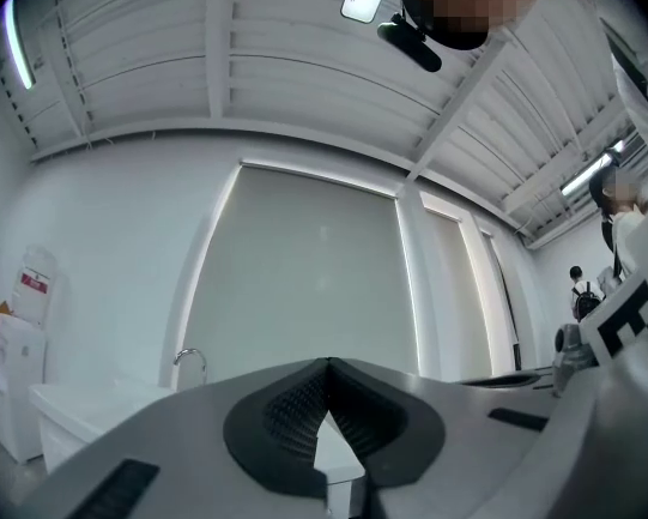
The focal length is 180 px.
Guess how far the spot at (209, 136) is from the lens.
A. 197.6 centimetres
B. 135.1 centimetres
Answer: B
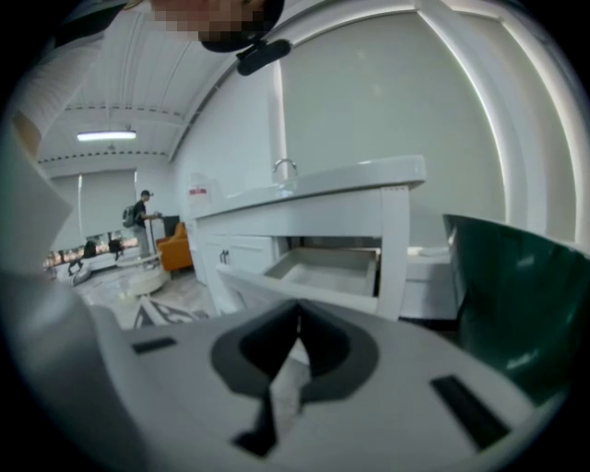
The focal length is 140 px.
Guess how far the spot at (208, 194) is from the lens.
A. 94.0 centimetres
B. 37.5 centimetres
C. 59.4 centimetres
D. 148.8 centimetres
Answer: D
